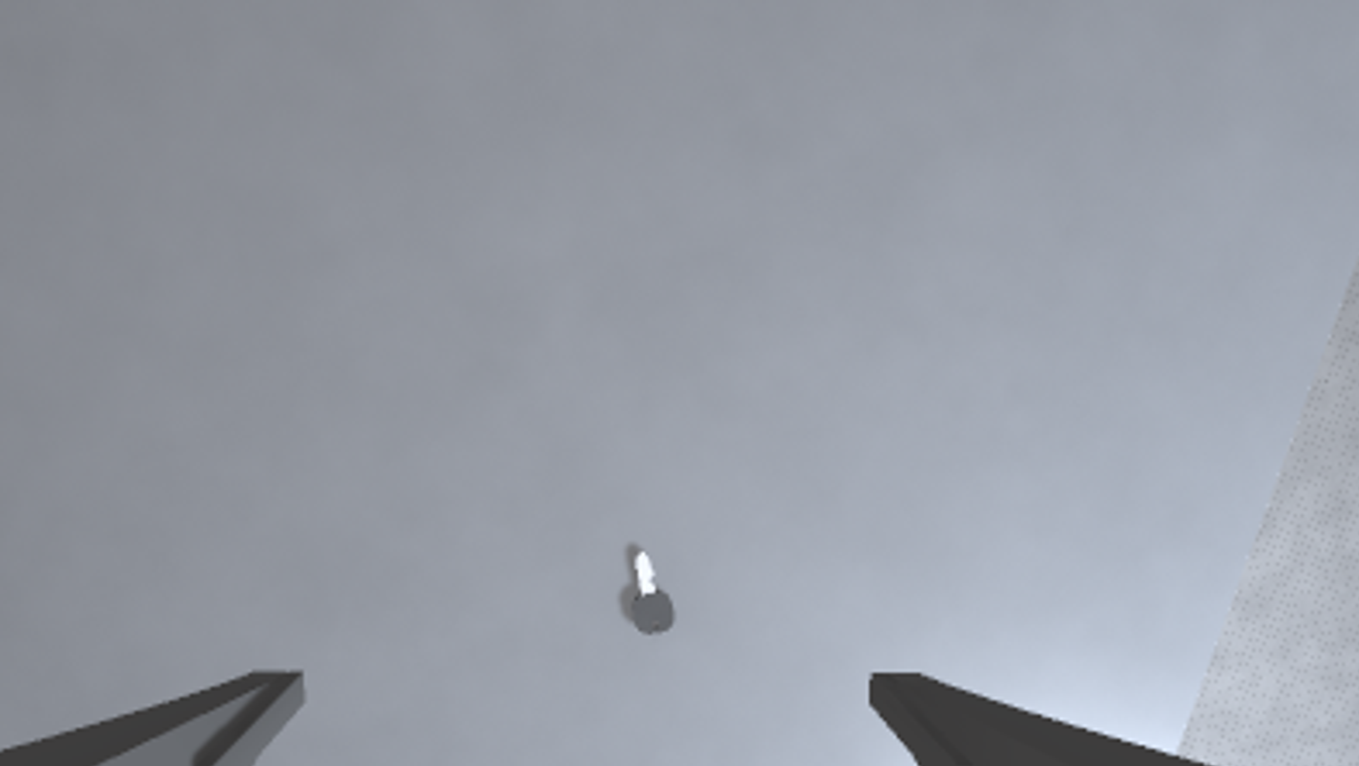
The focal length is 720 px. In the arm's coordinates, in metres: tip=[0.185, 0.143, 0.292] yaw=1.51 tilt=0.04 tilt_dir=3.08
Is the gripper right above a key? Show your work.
Key: at (650, 602)
Where the gripper would land: (590, 511)
Gap right in the picture ~ 0.029 m
Gap up in the picture ~ -0.042 m
Picture right, in the arm's axes = (cos(yaw), sin(yaw)) = (cos(1.51), sin(1.51)) = (0.061, 0.998)
Picture up, in the arm's axes = (-sin(yaw), cos(yaw)) = (-0.998, 0.061)
Move = gap right * picture right + gap up * picture up = 0.029 * (0.061, 0.998) + (-0.042) * (-0.998, 0.061) = (0.044, 0.026) m
Goal = tip + move = (0.185, 0.143) + (0.044, 0.026) = (0.229, 0.169) m
Distance to move = sqrt(0.044**2 + 0.026**2) = 0.051 m
Lined up (within 0.02 m)? 0.051 >= 0.02, so no
